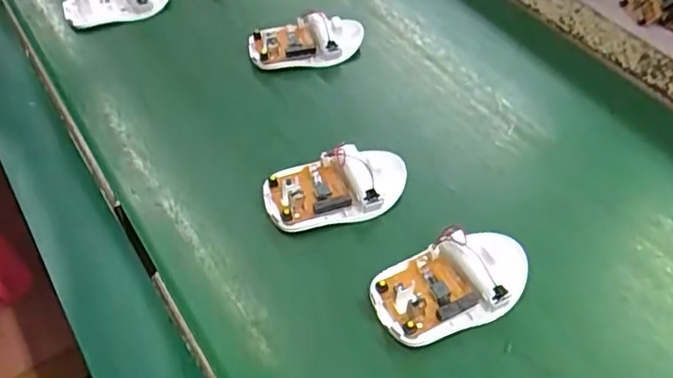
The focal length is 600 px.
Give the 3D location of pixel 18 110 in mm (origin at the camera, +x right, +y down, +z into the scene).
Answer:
(-247, -61, 470)

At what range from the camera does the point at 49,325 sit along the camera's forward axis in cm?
121.6

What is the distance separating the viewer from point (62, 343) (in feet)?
4.046

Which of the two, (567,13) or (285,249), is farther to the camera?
(567,13)

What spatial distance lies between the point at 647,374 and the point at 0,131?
1.545ft

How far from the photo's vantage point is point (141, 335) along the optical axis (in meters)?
0.350

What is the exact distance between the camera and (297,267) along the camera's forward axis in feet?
1.251

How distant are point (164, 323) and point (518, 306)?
21.1 centimetres

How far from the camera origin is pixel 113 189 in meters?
0.424

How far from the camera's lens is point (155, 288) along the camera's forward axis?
0.375m

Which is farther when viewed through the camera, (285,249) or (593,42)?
(593,42)

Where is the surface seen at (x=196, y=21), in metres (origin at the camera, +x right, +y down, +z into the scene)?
(-0.134, -0.161, 0.578)

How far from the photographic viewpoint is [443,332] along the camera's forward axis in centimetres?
34.8

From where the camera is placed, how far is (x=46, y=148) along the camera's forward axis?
1.496 feet

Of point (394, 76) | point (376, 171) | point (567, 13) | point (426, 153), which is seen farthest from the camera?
point (567, 13)

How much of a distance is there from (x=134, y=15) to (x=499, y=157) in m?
0.353

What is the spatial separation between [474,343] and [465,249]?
2.18 inches

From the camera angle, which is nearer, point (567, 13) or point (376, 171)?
point (376, 171)

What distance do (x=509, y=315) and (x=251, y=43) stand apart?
0.315 meters

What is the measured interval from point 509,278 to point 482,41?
0.254 metres

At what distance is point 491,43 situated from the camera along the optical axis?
534mm

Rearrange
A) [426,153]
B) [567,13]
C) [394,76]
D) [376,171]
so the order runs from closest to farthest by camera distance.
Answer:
1. [376,171]
2. [426,153]
3. [394,76]
4. [567,13]

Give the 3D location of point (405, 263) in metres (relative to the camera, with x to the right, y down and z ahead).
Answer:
(0.043, 0.046, 0.374)
